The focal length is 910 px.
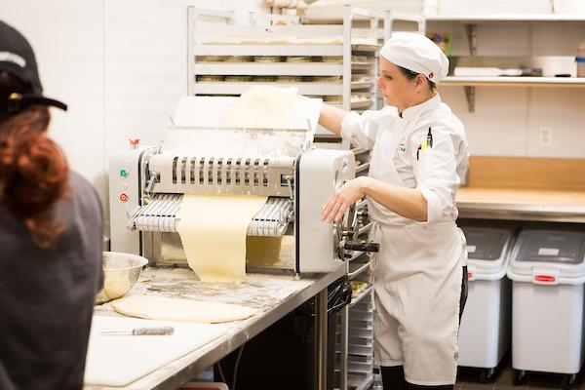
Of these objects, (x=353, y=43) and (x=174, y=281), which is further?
(x=353, y=43)

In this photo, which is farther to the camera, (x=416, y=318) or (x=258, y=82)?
(x=258, y=82)

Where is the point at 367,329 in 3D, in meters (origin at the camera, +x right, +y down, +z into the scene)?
(0.34, 0.61, 4.18)

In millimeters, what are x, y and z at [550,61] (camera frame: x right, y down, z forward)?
(1456, -751, 5156)

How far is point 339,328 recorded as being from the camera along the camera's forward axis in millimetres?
3811

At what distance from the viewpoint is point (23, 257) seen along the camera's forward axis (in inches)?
49.8

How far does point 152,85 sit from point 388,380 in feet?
4.57

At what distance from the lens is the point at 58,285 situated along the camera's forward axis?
1.32 m

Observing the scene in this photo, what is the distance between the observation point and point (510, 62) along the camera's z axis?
5.22m

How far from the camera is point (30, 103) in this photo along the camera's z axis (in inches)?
51.0

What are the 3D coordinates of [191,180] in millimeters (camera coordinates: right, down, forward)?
(-316, -44, 2863)

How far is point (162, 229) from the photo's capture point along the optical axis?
2795mm

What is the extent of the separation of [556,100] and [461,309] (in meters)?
2.37

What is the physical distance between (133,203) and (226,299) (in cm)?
54

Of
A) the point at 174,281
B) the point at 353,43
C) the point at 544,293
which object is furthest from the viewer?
the point at 544,293

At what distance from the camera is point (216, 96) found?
3783mm

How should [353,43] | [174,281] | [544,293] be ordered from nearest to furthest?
[174,281] → [353,43] → [544,293]

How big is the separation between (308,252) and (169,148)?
23.1 inches

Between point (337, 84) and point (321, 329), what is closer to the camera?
point (321, 329)

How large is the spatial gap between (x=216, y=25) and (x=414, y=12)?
155cm

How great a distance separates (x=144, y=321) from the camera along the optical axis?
2311 millimetres

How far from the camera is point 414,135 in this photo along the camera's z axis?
3059mm

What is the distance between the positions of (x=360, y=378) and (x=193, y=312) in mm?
1961
